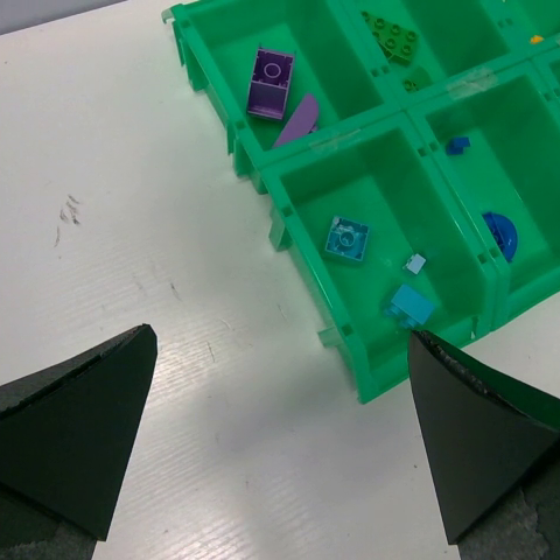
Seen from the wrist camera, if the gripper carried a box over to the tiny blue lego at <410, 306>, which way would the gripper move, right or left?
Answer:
right
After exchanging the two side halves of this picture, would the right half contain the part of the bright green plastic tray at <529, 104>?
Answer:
no
